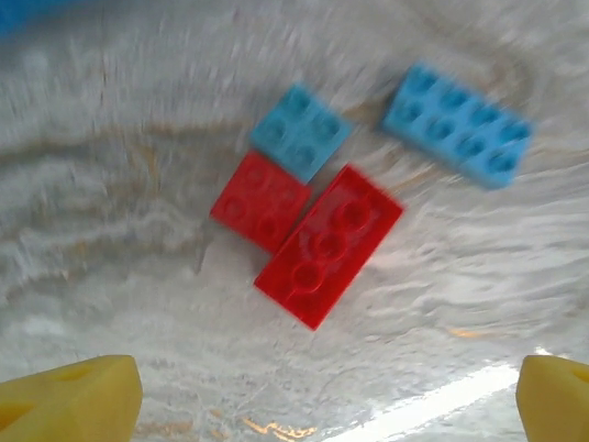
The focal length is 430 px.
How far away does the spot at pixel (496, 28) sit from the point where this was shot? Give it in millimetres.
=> 211mm.
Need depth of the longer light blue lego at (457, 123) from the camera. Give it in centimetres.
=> 19cm from the camera.
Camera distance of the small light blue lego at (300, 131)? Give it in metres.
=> Depth: 0.18m.
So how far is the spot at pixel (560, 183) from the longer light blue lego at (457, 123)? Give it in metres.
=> My estimate is 0.07m.
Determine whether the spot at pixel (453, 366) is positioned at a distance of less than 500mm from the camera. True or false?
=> true
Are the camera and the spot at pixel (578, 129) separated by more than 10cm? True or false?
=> true
